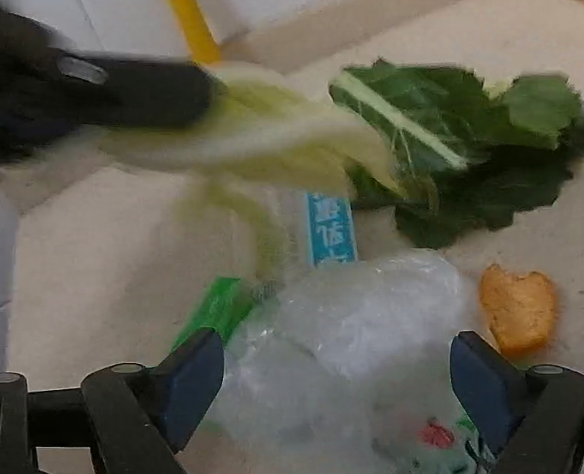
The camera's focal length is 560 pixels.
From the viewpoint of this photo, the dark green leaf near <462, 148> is 244 mm away.
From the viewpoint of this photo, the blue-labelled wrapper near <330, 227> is 237 mm away.
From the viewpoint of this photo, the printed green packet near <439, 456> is 172 mm away.
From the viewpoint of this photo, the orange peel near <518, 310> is 189 mm away.
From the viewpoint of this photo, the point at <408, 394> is 191 mm away.
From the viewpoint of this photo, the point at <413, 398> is 190 mm away.
